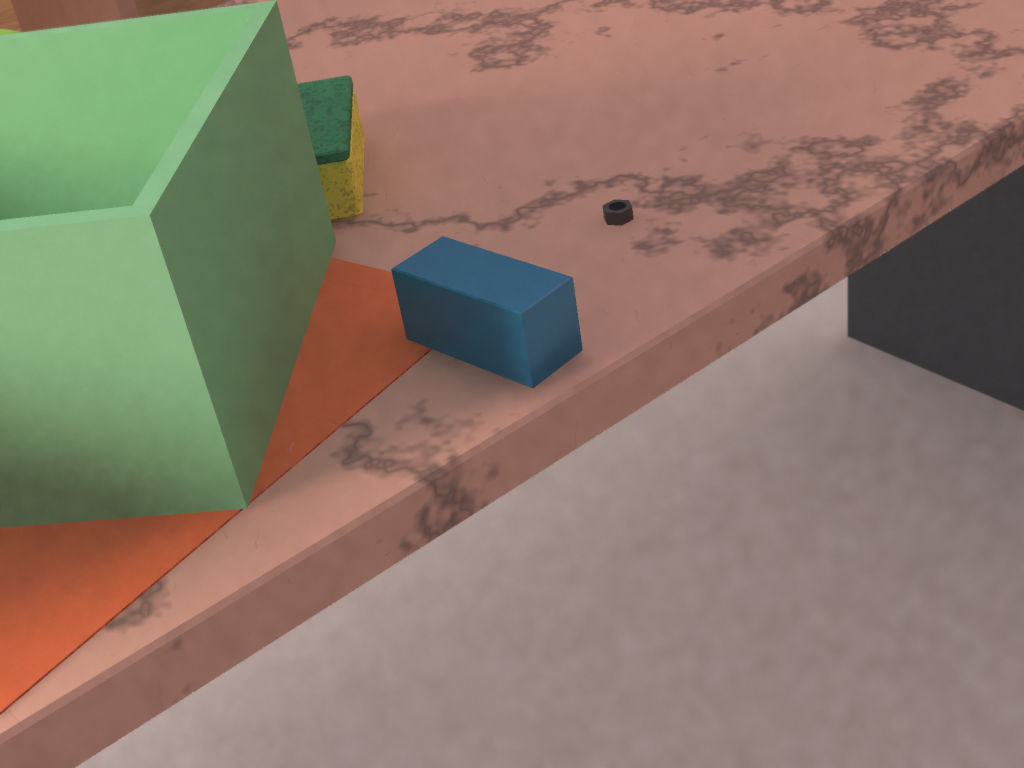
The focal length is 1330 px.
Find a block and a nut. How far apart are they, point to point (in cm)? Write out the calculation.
Block: pixel (489, 310), depth ≈ 51.1 cm
Nut: pixel (618, 212), depth ≈ 61.6 cm
Difference in the image plane ≈ 7.7 cm
Depth difference = 61.6 − 51.1 = 10.5 cm
Distance = √(difference in the image plane² + depth difference²) = √(7.7² + 10.5²) = 13.0 cm
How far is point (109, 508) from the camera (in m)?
0.486
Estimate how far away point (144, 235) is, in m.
0.419
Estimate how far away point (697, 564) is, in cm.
141.7
